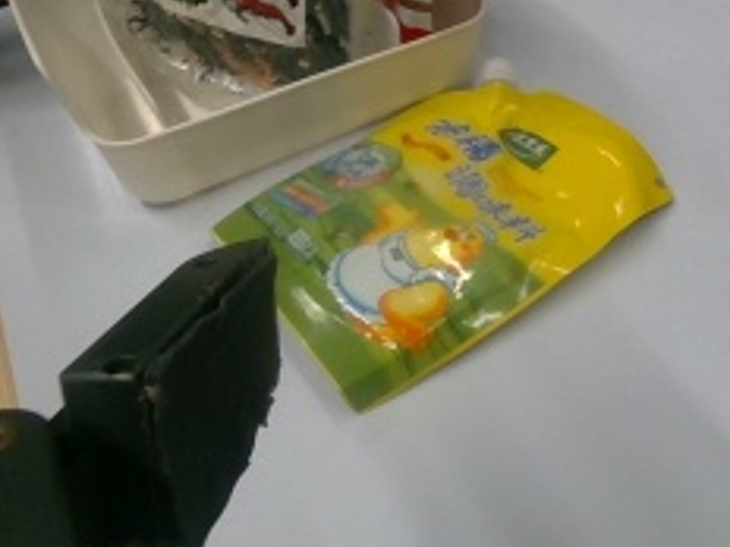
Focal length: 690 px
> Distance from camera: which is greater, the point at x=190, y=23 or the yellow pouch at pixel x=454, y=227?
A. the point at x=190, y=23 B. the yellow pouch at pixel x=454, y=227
A
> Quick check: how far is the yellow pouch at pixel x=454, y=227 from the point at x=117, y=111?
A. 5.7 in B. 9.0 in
B
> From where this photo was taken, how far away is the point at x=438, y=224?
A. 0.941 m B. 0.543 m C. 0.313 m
C
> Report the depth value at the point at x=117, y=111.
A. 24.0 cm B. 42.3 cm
B
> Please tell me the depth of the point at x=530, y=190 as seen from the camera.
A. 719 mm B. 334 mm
B
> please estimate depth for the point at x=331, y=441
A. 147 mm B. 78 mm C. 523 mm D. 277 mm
D
